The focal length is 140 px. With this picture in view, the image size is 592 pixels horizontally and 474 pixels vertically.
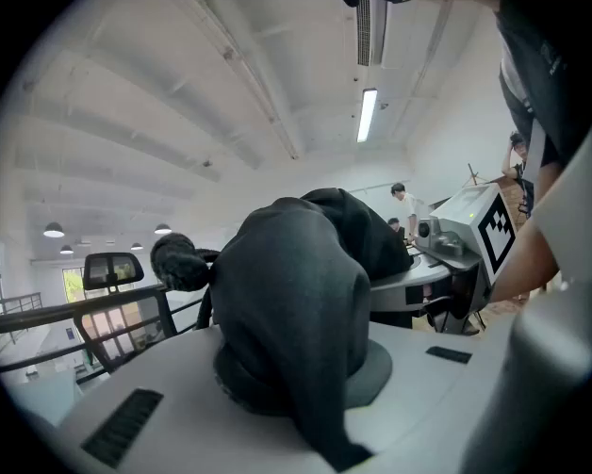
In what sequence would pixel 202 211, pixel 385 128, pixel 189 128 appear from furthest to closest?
1. pixel 202 211
2. pixel 385 128
3. pixel 189 128

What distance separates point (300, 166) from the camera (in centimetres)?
339.4

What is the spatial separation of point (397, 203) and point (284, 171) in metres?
2.912

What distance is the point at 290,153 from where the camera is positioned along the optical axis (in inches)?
122.69

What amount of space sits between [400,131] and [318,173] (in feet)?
7.454

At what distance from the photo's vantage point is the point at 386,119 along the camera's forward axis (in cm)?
211.7

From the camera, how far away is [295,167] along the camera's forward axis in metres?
3.419

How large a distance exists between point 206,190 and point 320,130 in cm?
364.0

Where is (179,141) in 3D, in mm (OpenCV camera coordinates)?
(-2435, -1984, 2147)

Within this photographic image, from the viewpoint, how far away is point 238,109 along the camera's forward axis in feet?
6.248

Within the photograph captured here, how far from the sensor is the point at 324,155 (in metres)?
3.242

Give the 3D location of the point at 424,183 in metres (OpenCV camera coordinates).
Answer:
(2.890, -1.208, 2.431)

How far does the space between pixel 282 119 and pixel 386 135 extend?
246.1 centimetres

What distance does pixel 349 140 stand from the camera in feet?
9.805

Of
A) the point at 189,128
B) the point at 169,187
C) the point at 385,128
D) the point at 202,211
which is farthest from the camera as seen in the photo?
the point at 202,211

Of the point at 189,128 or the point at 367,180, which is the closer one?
the point at 189,128

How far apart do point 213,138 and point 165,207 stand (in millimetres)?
3337

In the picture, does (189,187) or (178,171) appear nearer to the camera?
(178,171)

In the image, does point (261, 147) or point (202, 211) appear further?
point (202, 211)

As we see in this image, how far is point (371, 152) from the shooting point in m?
2.974

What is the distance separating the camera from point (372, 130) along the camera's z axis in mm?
2501

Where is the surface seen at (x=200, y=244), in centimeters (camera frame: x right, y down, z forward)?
(-305.6, 24.5, 406.4)

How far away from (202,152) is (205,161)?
0.953 meters
